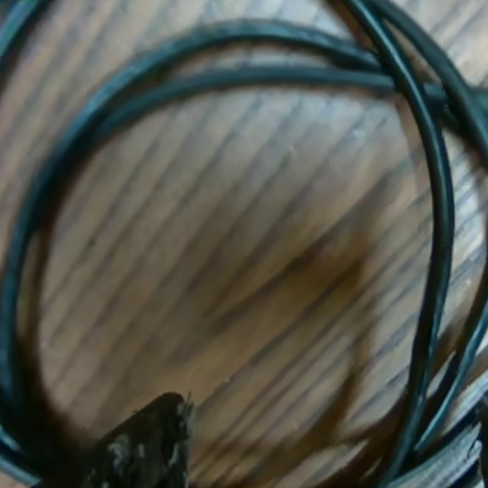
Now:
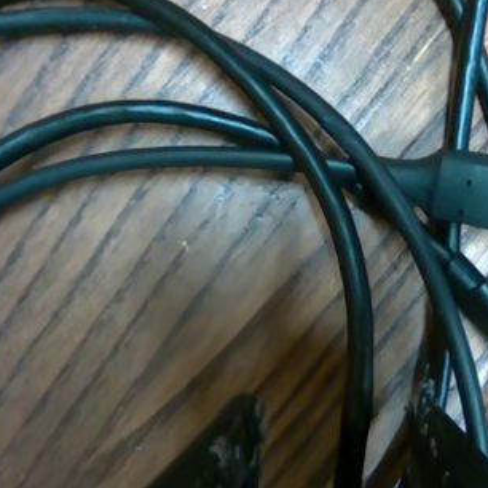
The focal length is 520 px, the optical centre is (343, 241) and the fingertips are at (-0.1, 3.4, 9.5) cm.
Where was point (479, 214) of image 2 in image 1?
out of view
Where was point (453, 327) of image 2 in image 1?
out of view
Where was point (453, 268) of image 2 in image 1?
out of view
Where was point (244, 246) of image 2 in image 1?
[341, 153]
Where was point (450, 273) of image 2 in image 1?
out of view
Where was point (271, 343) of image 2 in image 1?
[359, 236]
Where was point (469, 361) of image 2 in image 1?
out of view
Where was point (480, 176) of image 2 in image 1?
out of view
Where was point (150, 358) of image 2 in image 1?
[258, 242]
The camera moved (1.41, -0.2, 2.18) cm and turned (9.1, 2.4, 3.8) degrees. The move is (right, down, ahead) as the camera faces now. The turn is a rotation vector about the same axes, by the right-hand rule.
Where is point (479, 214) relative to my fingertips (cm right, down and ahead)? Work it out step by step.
In image 1: out of view, so can't triangulate
Estimated depth ≈ 9.9 cm
Right of the camera = (x − centre x) × depth / focal length = (479 − 343) × 9.9 / 520 = 2.6 cm
Down from the camera = (y − centre y) × depth / focal length = (214 − 241) × 9.9 / 520 = -0.5 cm
From the fingertips = (right, down, depth) − fingertips = (2.6, -0.5, 9.9) − (-0.1, 3.4, 9.5) = (2.7, -3.9, 0.4) cm
Is that point where the fingertips would close? no
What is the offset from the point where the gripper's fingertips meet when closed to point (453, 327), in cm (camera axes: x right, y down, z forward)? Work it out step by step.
In image 1: out of view, so can't triangulate
Estimated depth ≈ 10.2 cm
Right of the camera = (x − centre x) × depth / focal length = (453 − 343) × 10.2 / 520 = 2.2 cm
Down from the camera = (y − centre y) × depth / focal length = (327 − 241) × 10.2 / 520 = 1.7 cm
From the fingertips = (right, down, depth) − fingertips = (2.2, 1.7, 10.2) − (-0.1, 3.4, 9.5) = (2.3, -1.7, 0.7) cm
Is that point where the fingertips would close? maybe
